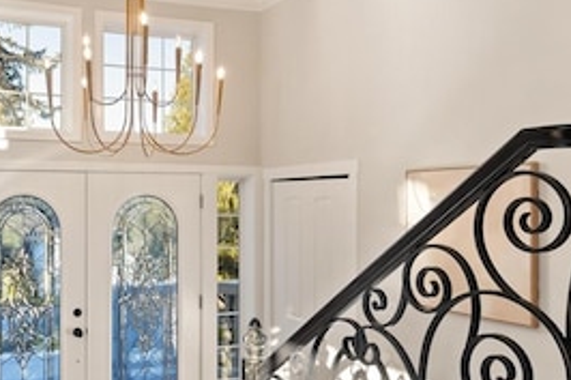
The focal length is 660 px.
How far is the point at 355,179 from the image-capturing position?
406 centimetres

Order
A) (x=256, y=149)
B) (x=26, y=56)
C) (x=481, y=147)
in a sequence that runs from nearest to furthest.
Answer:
(x=481, y=147)
(x=26, y=56)
(x=256, y=149)

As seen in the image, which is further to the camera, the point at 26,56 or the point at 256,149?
the point at 256,149

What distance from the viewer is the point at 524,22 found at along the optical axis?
3151 millimetres

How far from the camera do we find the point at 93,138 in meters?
4.29

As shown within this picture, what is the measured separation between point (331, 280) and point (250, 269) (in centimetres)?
92

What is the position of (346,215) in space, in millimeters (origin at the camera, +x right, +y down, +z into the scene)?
(331, 157, 4110)

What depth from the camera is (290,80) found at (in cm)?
468

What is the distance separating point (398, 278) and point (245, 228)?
4.95 ft

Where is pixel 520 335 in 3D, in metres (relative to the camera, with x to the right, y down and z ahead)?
(0.98, 0.64, 3.12)

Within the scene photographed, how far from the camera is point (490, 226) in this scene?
3176mm

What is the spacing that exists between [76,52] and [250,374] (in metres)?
2.84

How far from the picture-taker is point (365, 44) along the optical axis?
402cm

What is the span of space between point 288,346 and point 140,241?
251cm

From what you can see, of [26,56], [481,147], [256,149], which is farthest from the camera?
[256,149]

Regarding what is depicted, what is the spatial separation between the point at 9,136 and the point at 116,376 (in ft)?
5.93

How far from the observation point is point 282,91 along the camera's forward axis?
4.78 meters

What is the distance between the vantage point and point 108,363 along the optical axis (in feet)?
14.2

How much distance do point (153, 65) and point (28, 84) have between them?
0.91 m

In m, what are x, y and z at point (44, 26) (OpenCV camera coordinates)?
(-1.63, -1.11, 4.22)

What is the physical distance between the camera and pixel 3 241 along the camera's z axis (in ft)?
13.0
